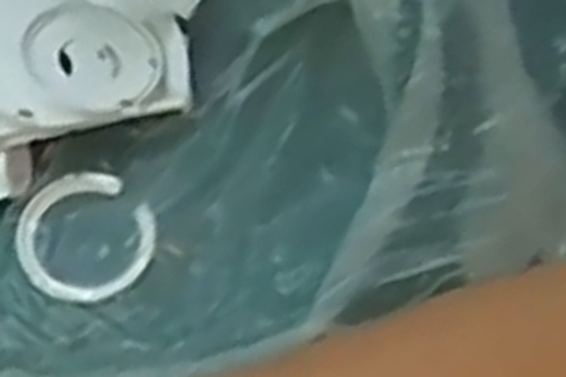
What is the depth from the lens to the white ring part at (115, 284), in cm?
42.8
